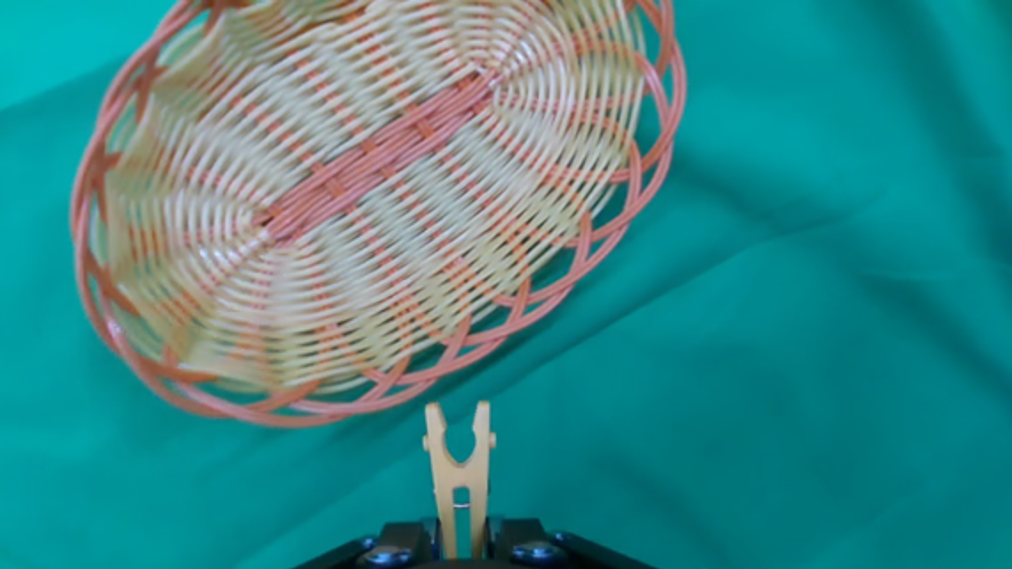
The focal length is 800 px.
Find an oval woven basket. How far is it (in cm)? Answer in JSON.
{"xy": [367, 176], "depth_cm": 28.7}
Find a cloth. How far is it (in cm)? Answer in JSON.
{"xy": [764, 405], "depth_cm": 39.0}
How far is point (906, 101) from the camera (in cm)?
38.2
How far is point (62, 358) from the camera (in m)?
0.270
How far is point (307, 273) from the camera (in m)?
0.284
